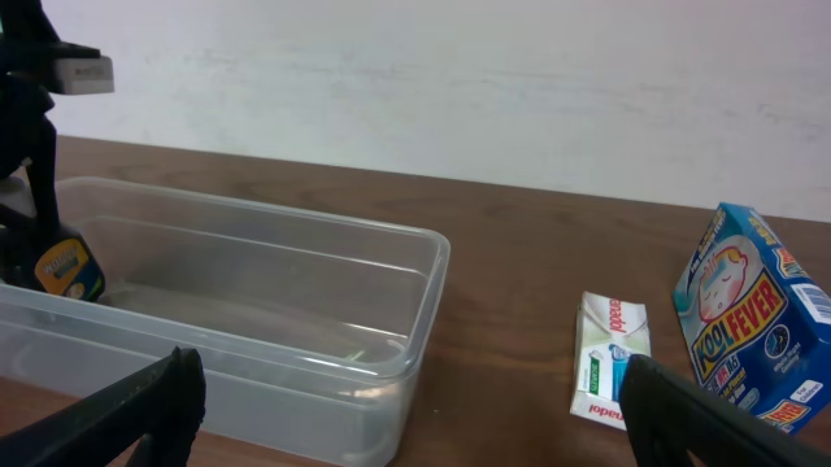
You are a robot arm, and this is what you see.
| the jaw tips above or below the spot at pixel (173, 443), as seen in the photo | above |
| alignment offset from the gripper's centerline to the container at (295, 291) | left 0.098 m and down 0.118 m |
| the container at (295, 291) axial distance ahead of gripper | 0.224 m |
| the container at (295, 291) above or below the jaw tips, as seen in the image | above |
